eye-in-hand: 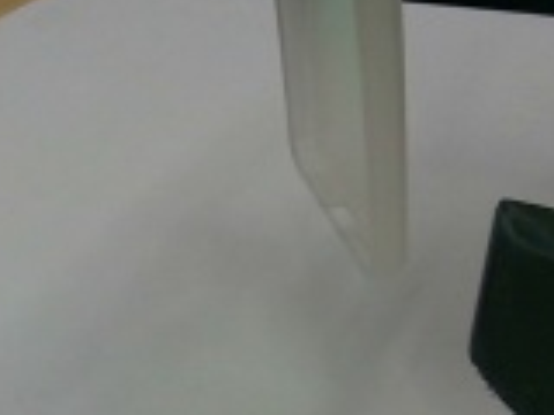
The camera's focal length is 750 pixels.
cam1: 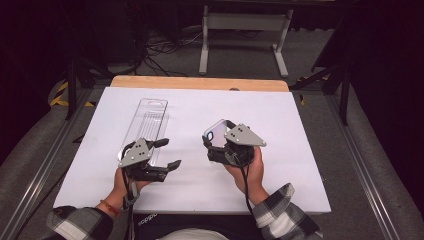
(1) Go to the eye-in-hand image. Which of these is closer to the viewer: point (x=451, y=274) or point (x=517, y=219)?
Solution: Point (x=517, y=219)
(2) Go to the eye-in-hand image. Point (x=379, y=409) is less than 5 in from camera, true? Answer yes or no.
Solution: No
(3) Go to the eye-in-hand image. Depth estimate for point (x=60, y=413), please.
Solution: 9.5 in
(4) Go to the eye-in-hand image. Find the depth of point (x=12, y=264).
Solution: 12.1 in
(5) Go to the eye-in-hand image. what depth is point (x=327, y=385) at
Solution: 10.0 in
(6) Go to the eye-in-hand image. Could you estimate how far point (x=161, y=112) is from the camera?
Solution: 16.6 in
